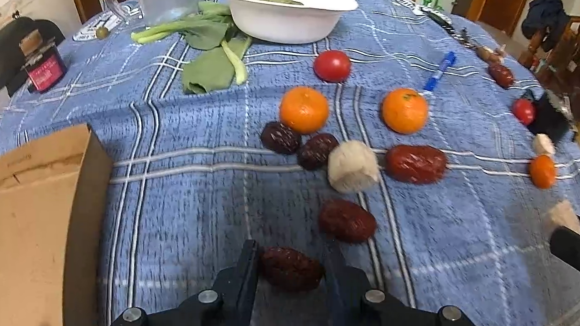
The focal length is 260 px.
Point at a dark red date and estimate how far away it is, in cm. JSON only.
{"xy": [292, 268], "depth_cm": 10.6}
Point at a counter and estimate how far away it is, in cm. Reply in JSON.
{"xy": [167, 199], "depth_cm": 14.4}
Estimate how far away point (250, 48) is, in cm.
23.7
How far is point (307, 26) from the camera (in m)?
0.216
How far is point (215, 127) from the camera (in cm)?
17.7
